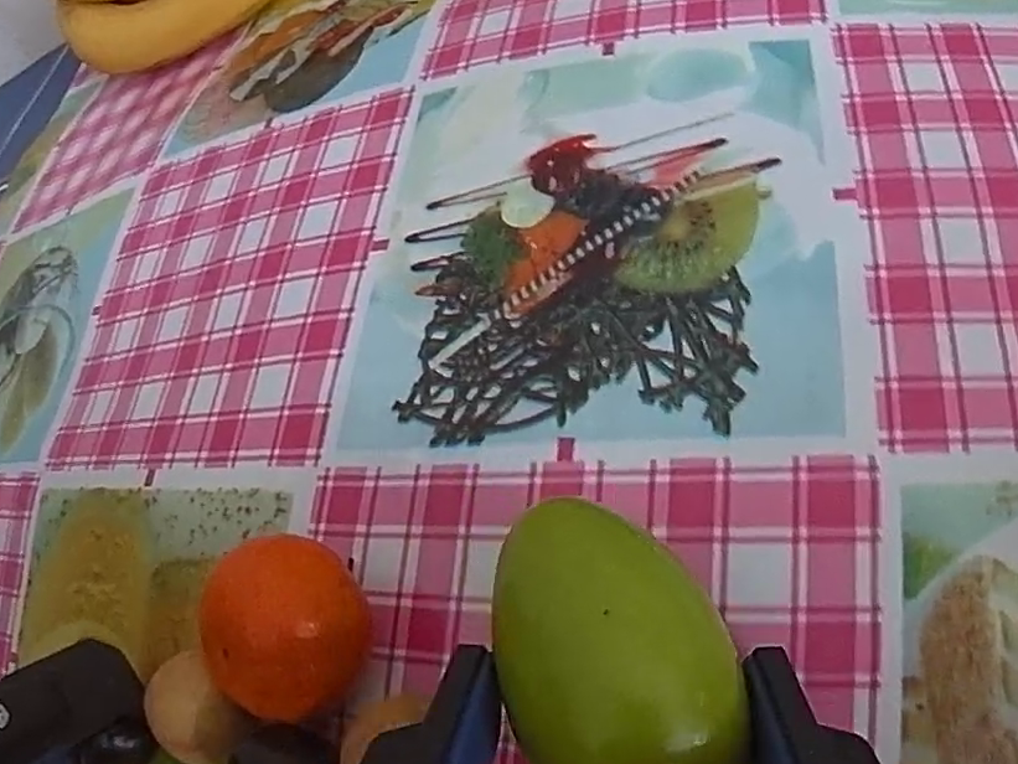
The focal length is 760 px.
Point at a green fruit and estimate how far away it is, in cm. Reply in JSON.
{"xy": [623, 671], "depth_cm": 9.8}
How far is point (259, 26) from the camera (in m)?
0.275
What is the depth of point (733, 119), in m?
0.175
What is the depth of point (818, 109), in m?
0.170
